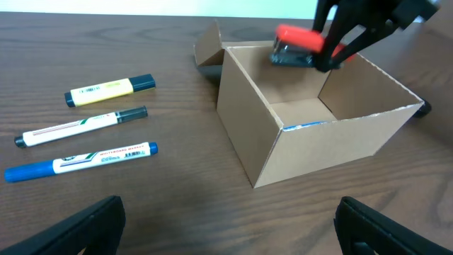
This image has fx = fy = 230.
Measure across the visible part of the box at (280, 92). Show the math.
Actual size: about 21.6 cm
Opposite edges: (217, 110), (376, 65)
Size in the image = sqrt((376 - 217)^2 + (110 - 65)^2) = 165 px
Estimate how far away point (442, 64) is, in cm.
59.5
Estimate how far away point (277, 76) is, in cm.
33.2
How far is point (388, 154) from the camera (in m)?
0.329
